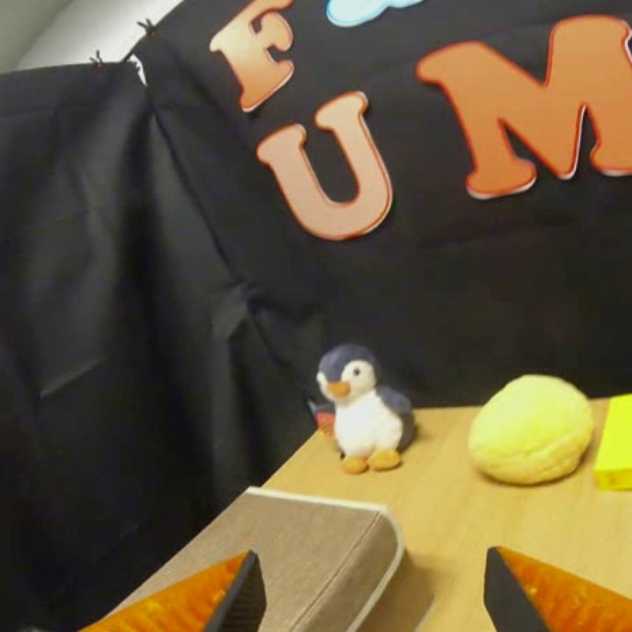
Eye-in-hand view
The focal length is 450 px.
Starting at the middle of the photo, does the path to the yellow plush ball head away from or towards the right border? towards
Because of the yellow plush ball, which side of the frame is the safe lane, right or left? left
